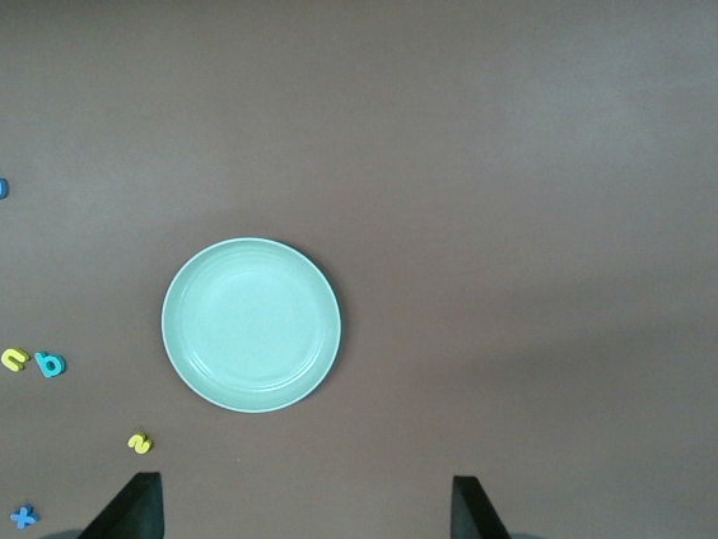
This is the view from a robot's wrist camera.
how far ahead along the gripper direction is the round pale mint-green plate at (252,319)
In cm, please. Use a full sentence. The forward distance from the fingertips along the gripper's pointing direction to the round pale mint-green plate at (252,319) is 40.6 cm.
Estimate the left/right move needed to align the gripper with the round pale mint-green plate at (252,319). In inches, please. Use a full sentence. Laterally, the round pale mint-green plate at (252,319) lies away from the gripper tips by 3.6 in to the left.
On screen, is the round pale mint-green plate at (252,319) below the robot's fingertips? No.
